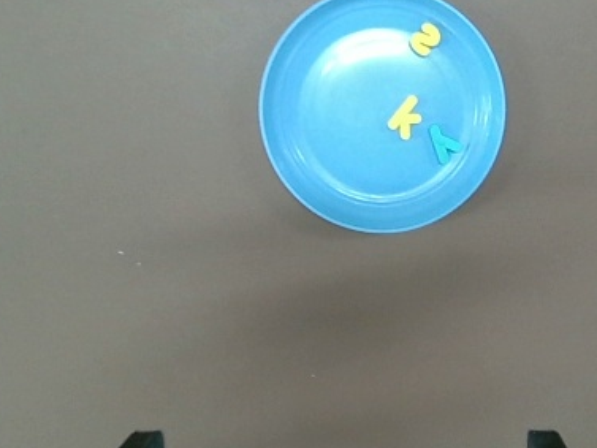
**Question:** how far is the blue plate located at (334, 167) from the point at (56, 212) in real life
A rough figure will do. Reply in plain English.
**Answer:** Estimated: 24 centimeters.

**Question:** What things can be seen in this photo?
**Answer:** Plate, three small letter-like pieces, brown surface, gripper tips

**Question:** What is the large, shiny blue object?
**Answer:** A plate

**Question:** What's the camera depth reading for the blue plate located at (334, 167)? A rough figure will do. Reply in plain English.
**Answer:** It's roughly 51 centimeters from the lens.

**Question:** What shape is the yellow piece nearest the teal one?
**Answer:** It is shaped like the letter K.

